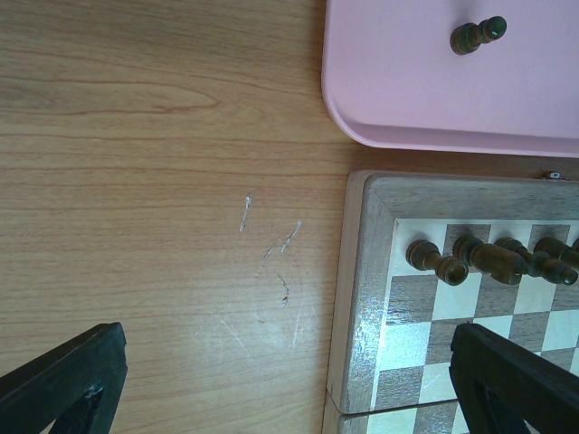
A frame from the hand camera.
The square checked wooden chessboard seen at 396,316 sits 0.13 meters from the gripper's fingertips.
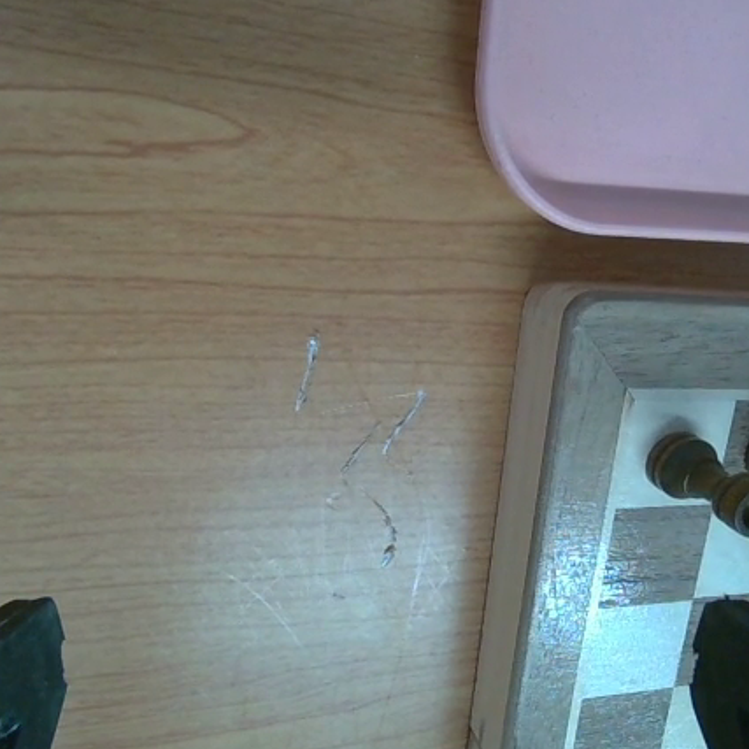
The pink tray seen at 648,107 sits 0.15 meters from the gripper's fingertips.
